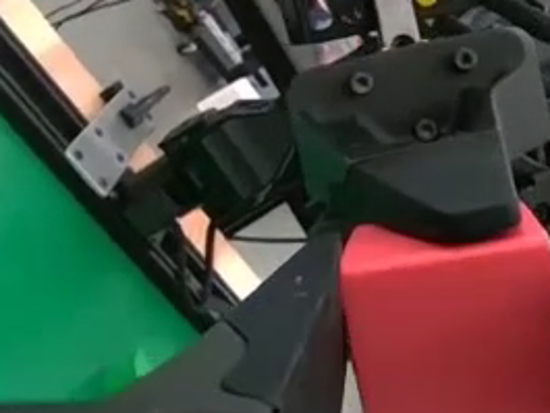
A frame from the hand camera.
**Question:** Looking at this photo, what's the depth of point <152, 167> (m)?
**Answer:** 0.61 metres.

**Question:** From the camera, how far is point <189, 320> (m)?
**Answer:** The camera is 0.65 metres from point <189, 320>.

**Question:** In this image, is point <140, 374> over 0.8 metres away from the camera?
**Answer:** No.

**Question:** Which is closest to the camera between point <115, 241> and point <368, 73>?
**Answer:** The closer one is point <368, 73>.

